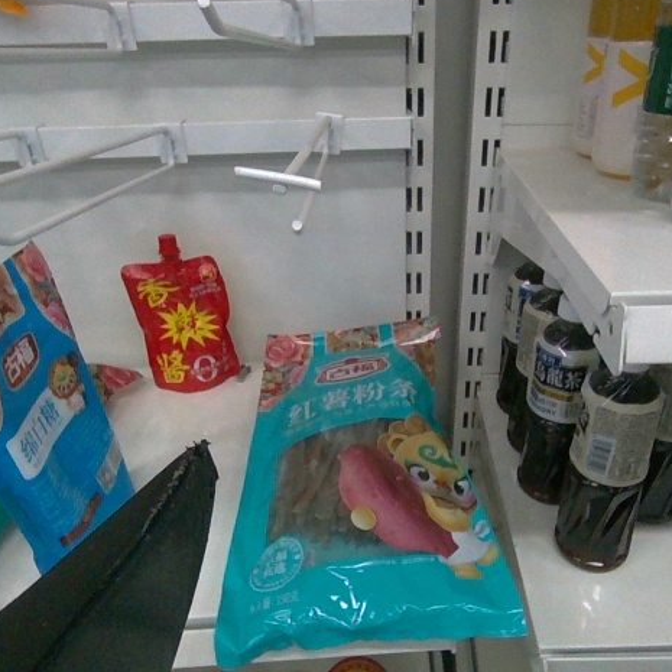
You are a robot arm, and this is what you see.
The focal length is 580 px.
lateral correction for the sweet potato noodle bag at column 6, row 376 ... left
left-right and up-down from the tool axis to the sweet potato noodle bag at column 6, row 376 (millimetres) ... left 254 and down 137
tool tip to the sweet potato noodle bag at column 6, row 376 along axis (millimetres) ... 228
